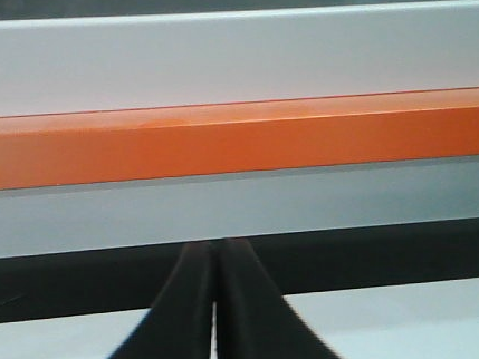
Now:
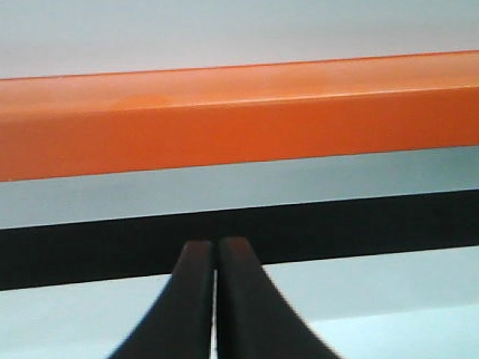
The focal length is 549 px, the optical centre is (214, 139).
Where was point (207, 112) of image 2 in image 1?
[214, 128]
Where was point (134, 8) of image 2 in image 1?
[156, 52]
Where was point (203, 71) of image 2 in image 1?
[211, 105]
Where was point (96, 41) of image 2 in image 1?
[126, 80]
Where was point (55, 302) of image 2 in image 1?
[81, 327]
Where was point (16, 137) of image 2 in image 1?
[61, 149]
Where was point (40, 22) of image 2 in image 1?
[84, 64]
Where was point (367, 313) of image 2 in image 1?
[368, 331]
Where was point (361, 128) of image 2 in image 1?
[341, 143]
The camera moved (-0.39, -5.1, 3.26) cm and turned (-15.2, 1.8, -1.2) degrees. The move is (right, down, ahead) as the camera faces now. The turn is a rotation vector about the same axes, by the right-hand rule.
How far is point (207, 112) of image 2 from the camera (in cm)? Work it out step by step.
Match in image 1: (214, 128)
Lens distortion: small
Corrected for the turn = (214, 128) rotated by (15.2, -1.8, 1.2) degrees = (198, -22)
Shift in y = -22 - 112 = -134 px
Pixels from centre = -22 - 139 = -161 px
Depth = (focal length * move down - pixels from centre * move ahead) / shift = (549 * (-5.1) - (-161) * 3.26) / (-134) = (-2799.9 - (-524.86)) / (-134) = -2275.04 / (-134) = 17.0 cm
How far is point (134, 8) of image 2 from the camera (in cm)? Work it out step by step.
Match in image 1: (156, 52)
Lens distortion: small
Corrected for the turn = (156, 52) rotated by (15.2, -1.8, 1.2) degrees = (136, -110)
Shift in y = -110 - 8 = -118 px
Pixels from centre = -110 - 139 = -249 px
Depth = (focal length * move down - pixels from centre * move ahead) / shift = (549 * (-5.1) - (-249) * 3.26) / (-118) = (-2799.9 - (-811.74)) / (-118) = -1988.16 / (-118) = 16.8 cm
